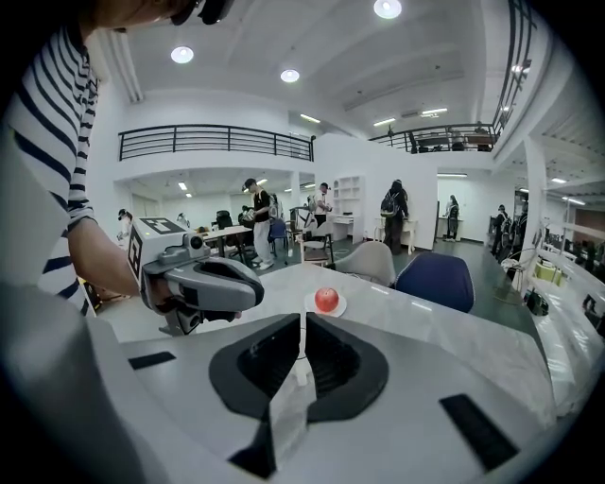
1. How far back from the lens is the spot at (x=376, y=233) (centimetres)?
It's roughly 359.9 cm from the lens.
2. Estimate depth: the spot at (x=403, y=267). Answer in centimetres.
I'd estimate 225.6 cm.
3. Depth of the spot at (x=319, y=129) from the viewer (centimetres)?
The camera is 508.1 cm from the spot at (x=319, y=129).
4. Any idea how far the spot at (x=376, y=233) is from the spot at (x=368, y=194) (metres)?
Roughly 1.129 m in a straight line.
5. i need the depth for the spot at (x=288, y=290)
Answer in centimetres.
Roughly 59.3 cm from the viewpoint.
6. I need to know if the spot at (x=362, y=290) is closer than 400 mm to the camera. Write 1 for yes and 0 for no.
0
